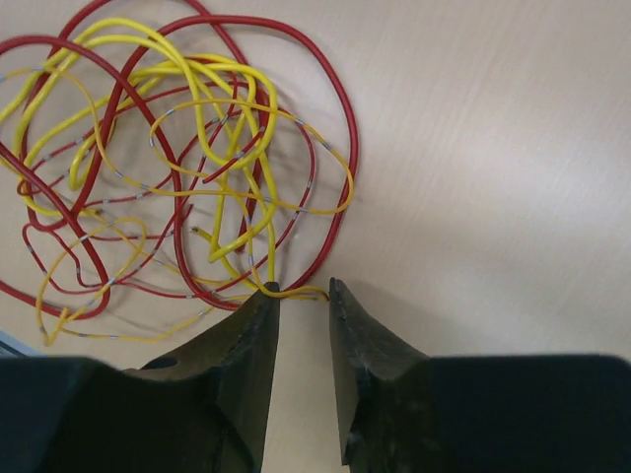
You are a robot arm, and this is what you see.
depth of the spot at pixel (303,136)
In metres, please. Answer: 0.166 m
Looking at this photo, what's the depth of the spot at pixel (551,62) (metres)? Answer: 0.144 m
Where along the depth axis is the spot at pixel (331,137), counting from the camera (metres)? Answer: 0.164 m
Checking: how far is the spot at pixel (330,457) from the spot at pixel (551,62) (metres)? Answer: 0.193 m
